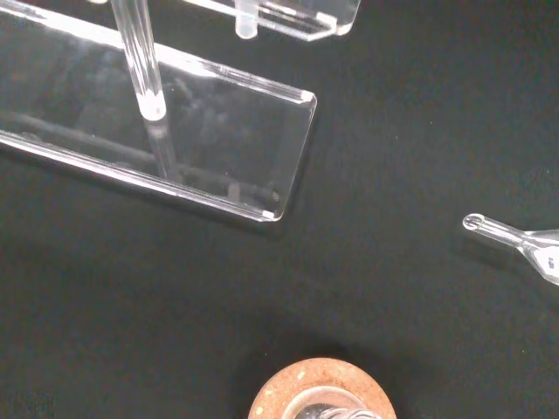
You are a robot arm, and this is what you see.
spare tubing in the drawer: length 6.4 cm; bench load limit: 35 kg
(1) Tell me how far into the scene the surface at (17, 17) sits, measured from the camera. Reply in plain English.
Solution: The surface at (17, 17) sits 36.2 centimeters from the camera.
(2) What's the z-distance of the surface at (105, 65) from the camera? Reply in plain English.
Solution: In this image, the depth of the surface at (105, 65) is roughly 35.7 centimeters.
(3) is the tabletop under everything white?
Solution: no, it's black
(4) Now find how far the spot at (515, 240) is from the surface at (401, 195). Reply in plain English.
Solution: distance from the surface at (401, 195) to the spot at (515, 240) is roughly 7.6 centimeters
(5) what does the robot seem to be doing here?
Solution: handling lab glassware
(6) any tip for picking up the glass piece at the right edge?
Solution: Grip it gently and avoid side loads on the thin neck, since it looks fragile.
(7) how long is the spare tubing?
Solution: 6.4 cm
